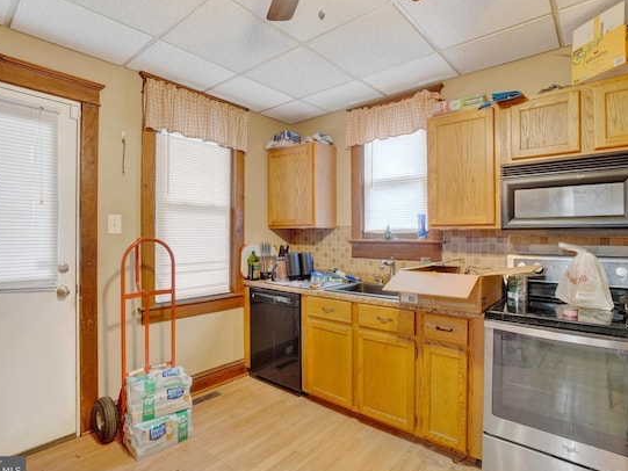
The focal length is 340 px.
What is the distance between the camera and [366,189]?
310 centimetres

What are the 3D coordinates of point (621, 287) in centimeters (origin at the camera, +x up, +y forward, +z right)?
(-28, 185, 169)

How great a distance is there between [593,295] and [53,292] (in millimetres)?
3098

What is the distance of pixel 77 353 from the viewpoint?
7.30 ft

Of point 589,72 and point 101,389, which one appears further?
point 101,389

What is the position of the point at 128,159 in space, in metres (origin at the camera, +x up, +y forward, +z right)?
(0.55, 2.47, -1.34)

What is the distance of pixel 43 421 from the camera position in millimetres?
2093

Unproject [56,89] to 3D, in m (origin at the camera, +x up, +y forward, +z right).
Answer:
(0.91, 2.13, -1.61)

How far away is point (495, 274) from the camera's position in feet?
5.87

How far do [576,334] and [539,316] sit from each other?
16 centimetres

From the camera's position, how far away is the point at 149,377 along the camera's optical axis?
2.17 m

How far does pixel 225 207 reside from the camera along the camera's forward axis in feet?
10.3

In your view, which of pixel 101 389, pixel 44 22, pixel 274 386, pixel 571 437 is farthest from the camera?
pixel 274 386

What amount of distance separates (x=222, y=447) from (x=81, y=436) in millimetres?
941

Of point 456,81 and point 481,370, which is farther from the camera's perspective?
point 456,81

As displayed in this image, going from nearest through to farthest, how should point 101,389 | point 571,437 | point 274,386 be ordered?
point 571,437
point 101,389
point 274,386

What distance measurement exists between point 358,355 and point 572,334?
4.17 feet

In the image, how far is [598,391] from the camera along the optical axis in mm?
1528

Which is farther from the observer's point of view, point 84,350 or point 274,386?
point 274,386

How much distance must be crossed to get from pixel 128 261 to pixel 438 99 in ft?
8.63

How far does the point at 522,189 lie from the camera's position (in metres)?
2.01

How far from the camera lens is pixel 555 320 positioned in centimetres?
160

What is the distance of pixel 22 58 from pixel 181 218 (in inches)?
53.4
